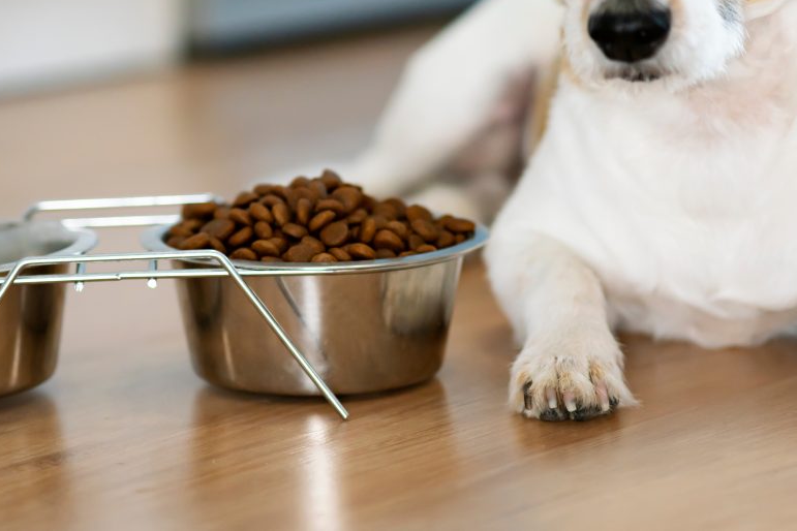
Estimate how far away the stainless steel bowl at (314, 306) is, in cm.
126.7
